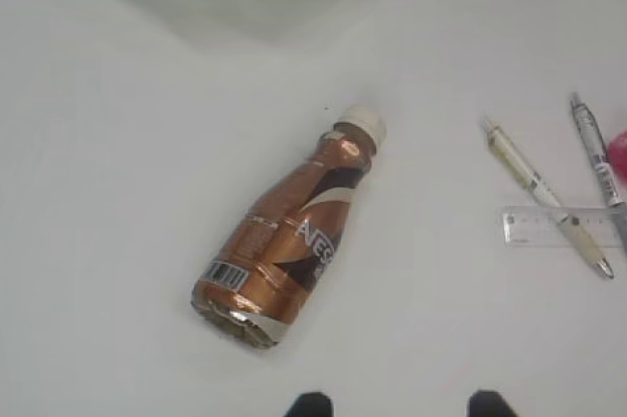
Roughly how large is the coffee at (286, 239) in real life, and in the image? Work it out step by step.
Actual size ≈ 16.6 cm
Opposite edges: (224, 333), (372, 111)
Size in pixels = √((372 - 224)² + (333 - 111)²) = 267 px
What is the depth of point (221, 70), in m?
0.441
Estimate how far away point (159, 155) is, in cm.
41.4
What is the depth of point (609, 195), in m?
0.482
